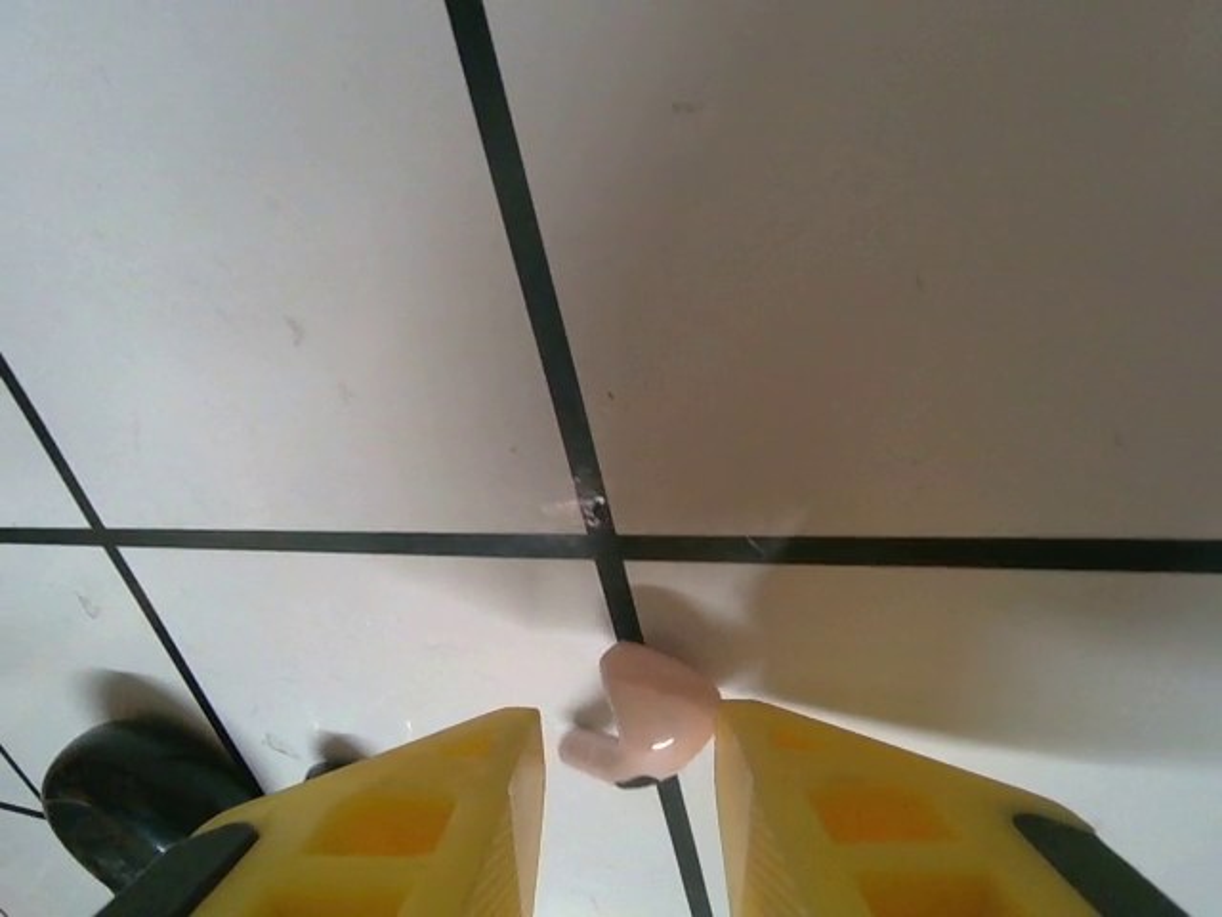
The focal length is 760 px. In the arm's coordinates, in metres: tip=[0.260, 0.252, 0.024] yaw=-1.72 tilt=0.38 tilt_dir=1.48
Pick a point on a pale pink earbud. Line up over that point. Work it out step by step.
Pale pink earbud: pixel (663, 705)
Where the gripper would land: (642, 712)
Offset right in the image ≈ 0.003 m
Offset up in the image ≈ 0.001 m
Image right, in the arm's axes = (cos(yaw), sin(yaw)) = (cos(-1.72), sin(-1.72)) = (-0.149, -0.989)
Image up, in the arm's axes = (-sin(yaw), cos(yaw)) = (0.989, -0.149)
Move = offset right × image right + offset up × image up = 0.003 × (-0.149, -0.989) + 0.001 × (0.989, -0.149) = (0.001, -0.003) m
Target = tip + move = (0.260, 0.252) + (0.001, -0.003) = (0.261, 0.249) m
Length of the move = √(0.001² + (-0.003)²) = 0.003 m
Lined up already (within 0.02 m)? 0.003 < 0.02, so yes
